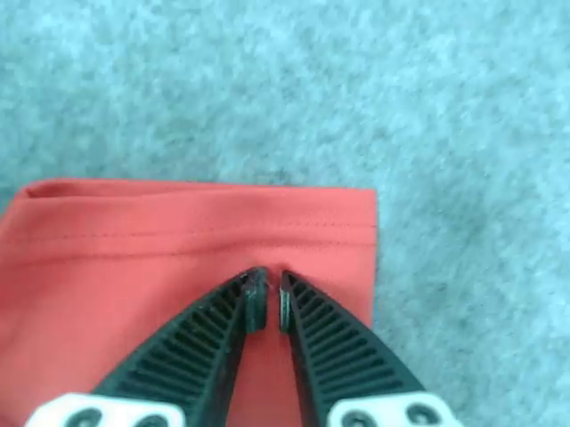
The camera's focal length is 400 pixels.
The red shirt near (134, 285) has a depth from the camera of 11.5 cm.
The image puts the point at (70, 327) at a depth of 11.3 cm.
A string stretched from the red shirt near (134, 285) to the point at (468, 342) would measure 11.0 cm.
